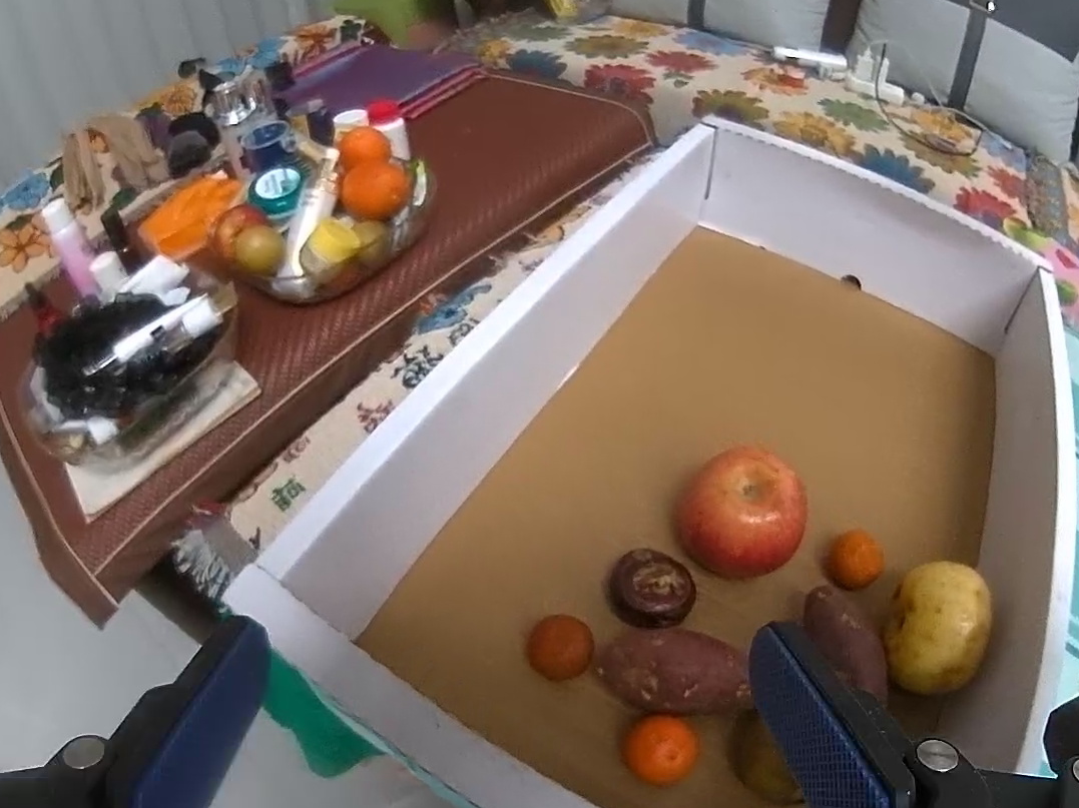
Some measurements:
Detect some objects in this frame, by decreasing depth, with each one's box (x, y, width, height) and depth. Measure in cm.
1. glass jar: [211, 70, 63, 112]; 65.6 cm
2. small orange: [338, 126, 54, 42]; 60.6 cm
3. small orange: [340, 161, 71, 60]; 56.9 cm
4. pink bottle: [39, 198, 60, 100]; 56.0 cm
5. glass fruit bowl: [212, 158, 223, 146]; 53.5 cm
6. small orange: [826, 529, 59, 61]; 29.1 cm
7. red apple: [674, 446, 133, 133]; 27.8 cm
8. small orange: [526, 614, 68, 67]; 27.6 cm
9. purple sweet potato: [802, 585, 86, 119]; 25.2 cm
10. purple sweet potato: [595, 628, 156, 86]; 25.1 cm
11. small orange: [623, 715, 76, 71]; 24.3 cm
12. yellow potato: [883, 562, 110, 133]; 22.8 cm

